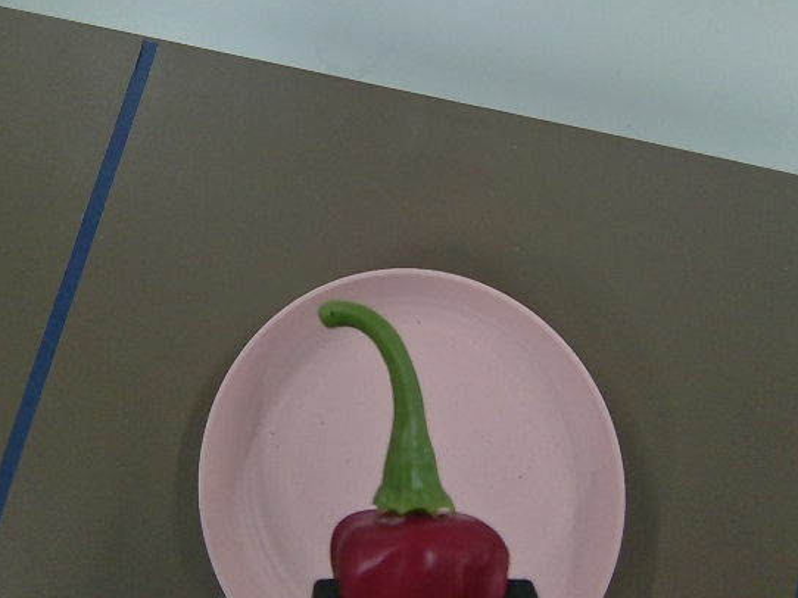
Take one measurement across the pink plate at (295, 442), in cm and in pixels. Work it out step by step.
Actual size ≈ 19.6 cm
Opposite edges: (205, 433), (614, 433)
Apparent size = 614 - 205 = 409 px
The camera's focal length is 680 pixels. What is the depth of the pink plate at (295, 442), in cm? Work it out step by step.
Depth = focal length * actual size / apparent size = 680 * 19.6 / 409 = 32.6 cm
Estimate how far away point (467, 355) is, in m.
0.34
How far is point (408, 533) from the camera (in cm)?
13.5
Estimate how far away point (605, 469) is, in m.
0.32
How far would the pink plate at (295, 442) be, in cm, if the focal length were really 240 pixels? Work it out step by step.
Depth = focal length * actual size / apparent size = 240 * 19.6 / 409 = 11.5 cm
